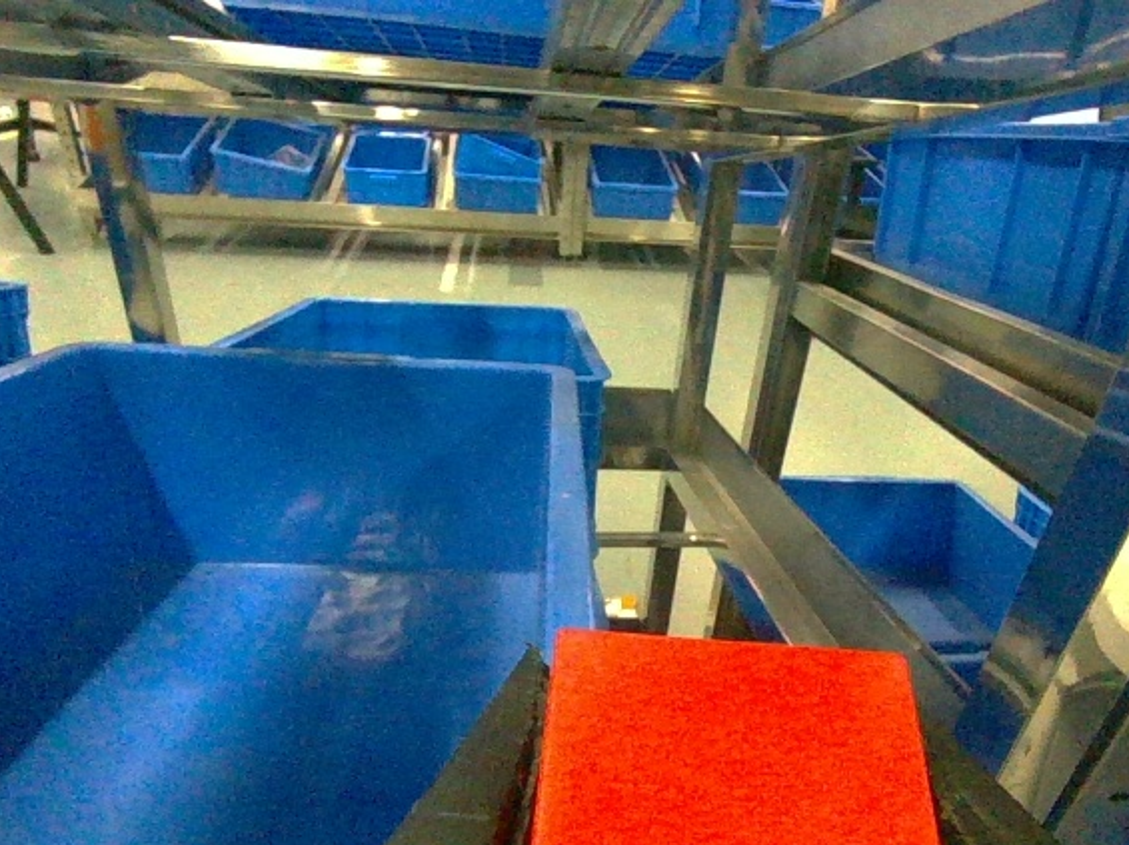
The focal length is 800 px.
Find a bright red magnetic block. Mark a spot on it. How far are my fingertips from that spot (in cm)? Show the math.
Where the fingertips would meet: pixel (693, 677), depth ≈ 10.1 cm
Bright red magnetic block: pixel (736, 808), depth ≈ 7.0 cm
Forward = object depth - fingertip depth = 7.0 - 10.1 = -3.1 cm
Right of the fingertips ≈ 0.1 cm
Down from the fingertips ≈ 0.4 cm
Straight-line distance = √(forward² + right² + down²) = √((-3.1)² + 0.1² + 0.4²) = 3.1 cm
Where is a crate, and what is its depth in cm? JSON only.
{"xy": [260, 574], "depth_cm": 60.9}
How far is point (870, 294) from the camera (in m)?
0.87
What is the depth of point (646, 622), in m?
1.26
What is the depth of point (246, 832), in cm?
40.2
